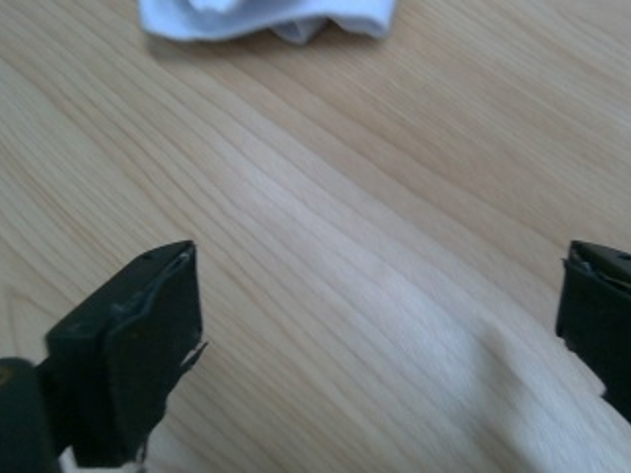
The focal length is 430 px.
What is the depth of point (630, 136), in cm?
15.7
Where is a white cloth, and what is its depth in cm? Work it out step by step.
Position in the image: (182, 20)
Edge pixels: (140, 21), (391, 21)
Size in pixels = 391 - 140 = 251 px
Actual size ≈ 10.9 cm
Distance = focal length × actual size / size in pixels = 430 × 10.9 / 251 = 18.7 cm
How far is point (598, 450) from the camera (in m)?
0.115
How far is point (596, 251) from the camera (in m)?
0.085
